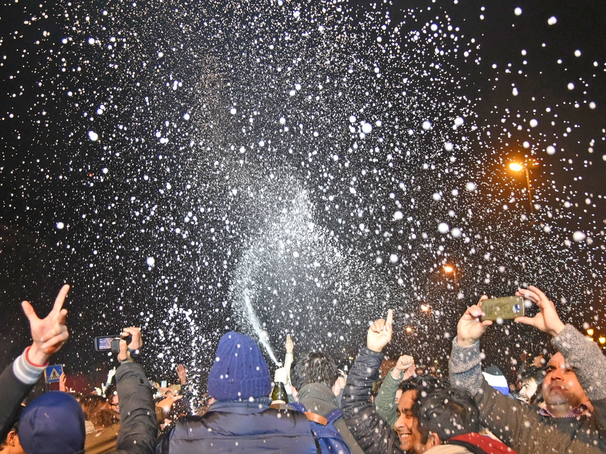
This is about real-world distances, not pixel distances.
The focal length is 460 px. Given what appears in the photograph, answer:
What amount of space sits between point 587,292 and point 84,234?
2084 centimetres

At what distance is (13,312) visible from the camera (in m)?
12.3

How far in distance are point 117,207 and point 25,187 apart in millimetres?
4078

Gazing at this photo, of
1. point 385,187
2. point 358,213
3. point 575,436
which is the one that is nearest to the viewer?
point 575,436

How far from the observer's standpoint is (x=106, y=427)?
3840 millimetres

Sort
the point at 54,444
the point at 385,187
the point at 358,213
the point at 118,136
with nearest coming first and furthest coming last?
the point at 54,444, the point at 118,136, the point at 385,187, the point at 358,213

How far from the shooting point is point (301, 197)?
25.6 m

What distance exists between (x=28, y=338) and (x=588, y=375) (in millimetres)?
14148

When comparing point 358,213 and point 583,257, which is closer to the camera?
point 583,257

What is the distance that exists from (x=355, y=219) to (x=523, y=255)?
1627 centimetres

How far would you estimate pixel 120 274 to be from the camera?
1779 cm

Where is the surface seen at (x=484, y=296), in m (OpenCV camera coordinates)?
(1.10, 0.42, 2.78)

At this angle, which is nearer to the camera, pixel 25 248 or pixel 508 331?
pixel 25 248

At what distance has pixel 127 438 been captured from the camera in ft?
7.59

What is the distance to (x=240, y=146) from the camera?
680 inches

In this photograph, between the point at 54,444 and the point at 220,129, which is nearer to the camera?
the point at 54,444

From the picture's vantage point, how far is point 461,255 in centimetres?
2598

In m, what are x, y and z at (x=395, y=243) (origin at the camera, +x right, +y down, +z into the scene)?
(6.86, 1.20, 34.01)

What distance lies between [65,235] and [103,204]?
1.42 meters

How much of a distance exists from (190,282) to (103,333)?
10574mm

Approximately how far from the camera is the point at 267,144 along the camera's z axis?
2068cm

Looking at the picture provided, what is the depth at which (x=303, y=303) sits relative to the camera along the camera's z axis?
33939 mm

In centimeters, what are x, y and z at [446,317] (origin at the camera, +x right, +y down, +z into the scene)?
(901, 572, 2889)
